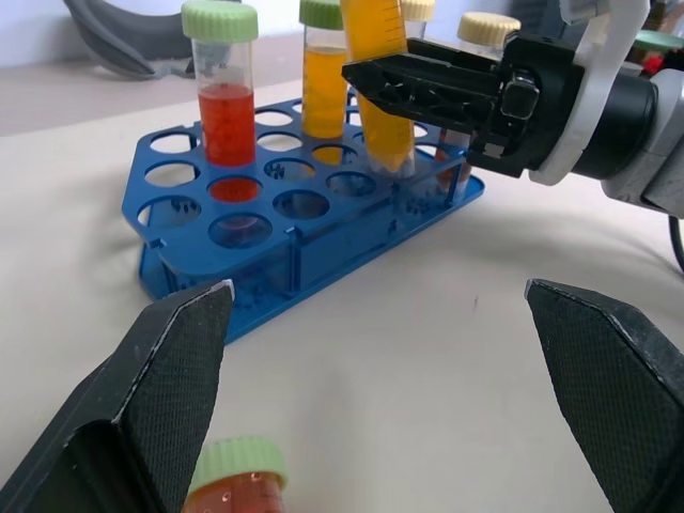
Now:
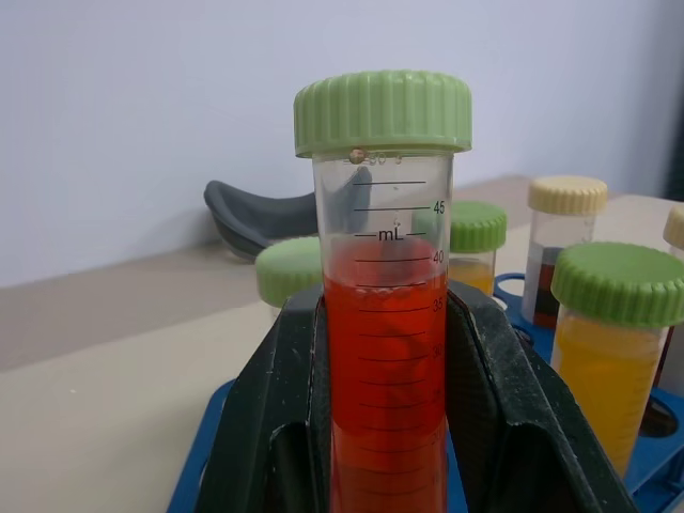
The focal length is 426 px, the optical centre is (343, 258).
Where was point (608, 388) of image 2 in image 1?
hidden
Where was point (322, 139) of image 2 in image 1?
moved
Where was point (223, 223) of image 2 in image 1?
[91, 31]
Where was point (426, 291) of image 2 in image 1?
moved
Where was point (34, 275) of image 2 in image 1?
out of view
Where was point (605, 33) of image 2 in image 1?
out of view
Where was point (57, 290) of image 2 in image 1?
out of view
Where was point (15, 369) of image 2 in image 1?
out of view
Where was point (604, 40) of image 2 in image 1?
out of view
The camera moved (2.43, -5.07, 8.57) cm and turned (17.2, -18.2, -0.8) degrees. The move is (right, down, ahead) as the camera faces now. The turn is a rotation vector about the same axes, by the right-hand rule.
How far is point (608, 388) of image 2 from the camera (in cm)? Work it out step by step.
Match in image 1: hidden, so can't triangulate
Depth ≈ 12.6 cm
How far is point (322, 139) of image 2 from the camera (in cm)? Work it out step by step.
Match in image 1: it moved, so can't triangulate
Depth ≈ 6.8 cm
